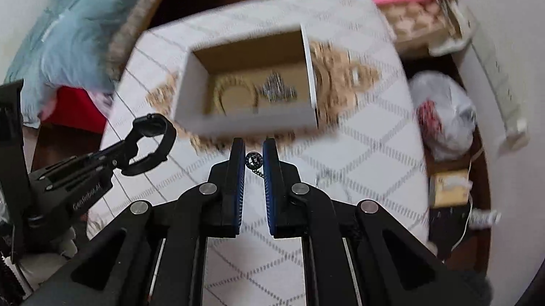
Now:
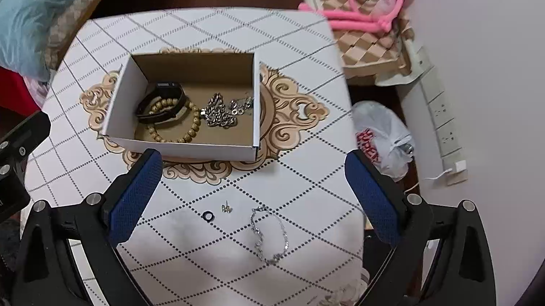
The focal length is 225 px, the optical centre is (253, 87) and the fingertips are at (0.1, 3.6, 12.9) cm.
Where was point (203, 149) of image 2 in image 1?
[266, 120]
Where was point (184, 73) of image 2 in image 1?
[242, 60]
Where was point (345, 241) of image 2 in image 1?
[411, 202]
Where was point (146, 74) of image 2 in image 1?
[207, 66]
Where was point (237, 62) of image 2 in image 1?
[288, 40]
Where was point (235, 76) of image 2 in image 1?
[288, 53]
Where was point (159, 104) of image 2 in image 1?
[221, 90]
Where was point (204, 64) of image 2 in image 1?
[259, 47]
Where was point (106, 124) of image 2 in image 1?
[173, 115]
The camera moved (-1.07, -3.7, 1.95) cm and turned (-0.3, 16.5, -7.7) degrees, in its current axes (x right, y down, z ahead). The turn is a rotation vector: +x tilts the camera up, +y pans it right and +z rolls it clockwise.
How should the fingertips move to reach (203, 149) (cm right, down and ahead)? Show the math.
In image 1: (266, 120)
Lens distortion: too large to triangulate
Depth by eye ≈ 22.6 cm
Right of the camera ≈ -5.2 cm
Down from the camera ≈ 6.6 cm
From the fingertips = (right, down, depth) - fingertips = (-5.2, 6.6, 22.6) - (0.1, 3.6, 12.9) = (-5.3, 3.0, 9.7) cm
Between the fingers? no
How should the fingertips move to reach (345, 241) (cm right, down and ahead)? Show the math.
In image 1: (411, 202)
Lens distortion: too large to triangulate
Depth by eye ≈ 21.3 cm
Right of the camera ≈ 11.5 cm
Down from the camera ≈ 19.2 cm
From the fingertips = (right, down, depth) - fingertips = (11.5, 19.2, 21.3) - (0.1, 3.6, 12.9) = (11.4, 15.6, 8.4) cm
Between the fingers? no
